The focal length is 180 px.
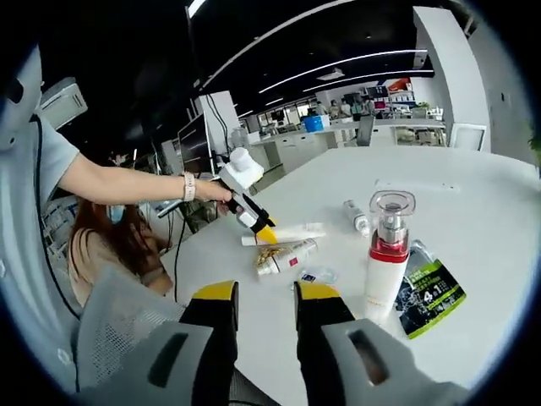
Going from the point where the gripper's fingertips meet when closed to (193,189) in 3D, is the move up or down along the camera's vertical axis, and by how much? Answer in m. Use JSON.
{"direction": "up", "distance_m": 0.081}

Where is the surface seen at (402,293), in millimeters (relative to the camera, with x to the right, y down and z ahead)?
(186, 125, 170)

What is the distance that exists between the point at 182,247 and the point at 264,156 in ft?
11.55

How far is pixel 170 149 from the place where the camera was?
4557 millimetres

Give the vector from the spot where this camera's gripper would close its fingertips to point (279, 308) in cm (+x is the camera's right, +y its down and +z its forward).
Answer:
(0.6, 10.3, 10.7)

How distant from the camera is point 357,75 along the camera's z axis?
387.7cm

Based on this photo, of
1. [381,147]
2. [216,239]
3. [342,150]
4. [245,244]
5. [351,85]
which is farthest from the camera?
[351,85]

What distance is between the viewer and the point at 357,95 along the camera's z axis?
4.07 m

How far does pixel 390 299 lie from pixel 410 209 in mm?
107

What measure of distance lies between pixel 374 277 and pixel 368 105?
534.5 centimetres

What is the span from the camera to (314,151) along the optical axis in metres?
2.64

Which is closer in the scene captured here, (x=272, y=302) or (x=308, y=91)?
(x=272, y=302)

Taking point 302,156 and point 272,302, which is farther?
point 302,156

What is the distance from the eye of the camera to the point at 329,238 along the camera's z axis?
0.35 meters

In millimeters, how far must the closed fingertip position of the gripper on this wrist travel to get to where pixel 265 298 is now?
166

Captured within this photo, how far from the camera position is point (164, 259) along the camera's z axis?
0.46 m

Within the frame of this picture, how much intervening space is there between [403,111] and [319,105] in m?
2.62

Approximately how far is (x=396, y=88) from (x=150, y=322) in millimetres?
6179

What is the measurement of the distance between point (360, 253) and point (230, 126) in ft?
14.14

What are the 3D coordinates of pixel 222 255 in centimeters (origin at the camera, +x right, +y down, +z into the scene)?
(-10.8, 12.5, 40.7)

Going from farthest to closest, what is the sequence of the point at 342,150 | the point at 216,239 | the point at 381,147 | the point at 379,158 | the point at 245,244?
the point at 342,150 > the point at 381,147 > the point at 379,158 > the point at 216,239 > the point at 245,244

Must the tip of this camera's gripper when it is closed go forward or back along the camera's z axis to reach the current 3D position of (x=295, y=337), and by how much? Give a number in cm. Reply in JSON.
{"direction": "forward", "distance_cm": 5.4}

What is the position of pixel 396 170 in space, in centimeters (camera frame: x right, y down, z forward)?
(47.6, -12.0, 52.5)

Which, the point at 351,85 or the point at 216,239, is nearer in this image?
the point at 216,239

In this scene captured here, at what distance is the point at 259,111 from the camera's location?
5008 mm

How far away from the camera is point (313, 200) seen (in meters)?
0.53

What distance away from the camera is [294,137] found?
9.158 feet
